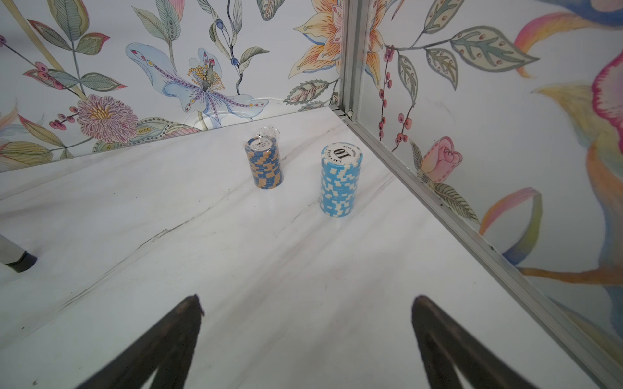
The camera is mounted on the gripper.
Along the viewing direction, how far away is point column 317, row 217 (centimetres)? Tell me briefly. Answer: Roughly 24.5 cm.
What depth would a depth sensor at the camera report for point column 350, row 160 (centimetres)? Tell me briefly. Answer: Maybe 20.8 cm.
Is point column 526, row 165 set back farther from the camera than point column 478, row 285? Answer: Yes.
